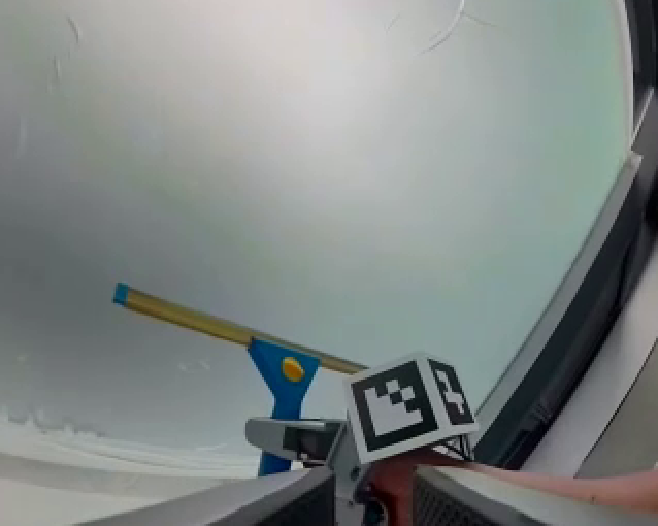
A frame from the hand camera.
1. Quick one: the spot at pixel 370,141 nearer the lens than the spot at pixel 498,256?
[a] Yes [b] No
a
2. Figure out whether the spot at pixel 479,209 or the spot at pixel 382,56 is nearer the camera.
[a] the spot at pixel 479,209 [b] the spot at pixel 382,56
b
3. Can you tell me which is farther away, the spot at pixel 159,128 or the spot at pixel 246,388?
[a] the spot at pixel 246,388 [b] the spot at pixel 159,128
a
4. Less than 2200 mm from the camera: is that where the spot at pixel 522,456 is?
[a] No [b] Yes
b
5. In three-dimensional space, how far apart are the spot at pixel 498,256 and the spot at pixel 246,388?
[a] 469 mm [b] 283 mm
a
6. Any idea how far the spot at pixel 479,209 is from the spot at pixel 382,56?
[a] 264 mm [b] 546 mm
a
